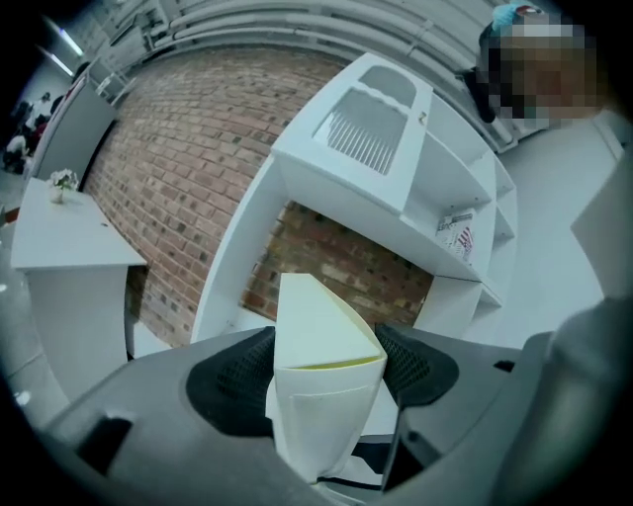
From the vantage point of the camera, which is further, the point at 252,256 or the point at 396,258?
the point at 396,258

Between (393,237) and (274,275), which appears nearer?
(393,237)

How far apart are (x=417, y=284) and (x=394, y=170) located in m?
0.57

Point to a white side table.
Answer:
[59,251]

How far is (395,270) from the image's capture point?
0.62m

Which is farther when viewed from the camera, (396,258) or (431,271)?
(396,258)

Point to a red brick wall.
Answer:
(188,167)

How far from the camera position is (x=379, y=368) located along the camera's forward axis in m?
0.07

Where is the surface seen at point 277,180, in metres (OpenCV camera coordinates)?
(-0.106, -0.179, 0.337)

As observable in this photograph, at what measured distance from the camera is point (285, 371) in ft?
0.19

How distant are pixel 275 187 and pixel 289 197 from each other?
15.1cm

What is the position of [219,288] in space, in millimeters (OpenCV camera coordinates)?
(-224, 77, 290)

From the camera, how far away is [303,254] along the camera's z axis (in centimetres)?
57.4

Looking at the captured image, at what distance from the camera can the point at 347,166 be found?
0.27 meters

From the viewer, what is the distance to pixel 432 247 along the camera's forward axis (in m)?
0.33

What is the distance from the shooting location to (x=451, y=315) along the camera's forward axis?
401mm

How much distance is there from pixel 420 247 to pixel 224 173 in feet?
2.58

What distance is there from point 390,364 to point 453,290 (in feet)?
1.93

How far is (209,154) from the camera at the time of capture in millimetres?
524
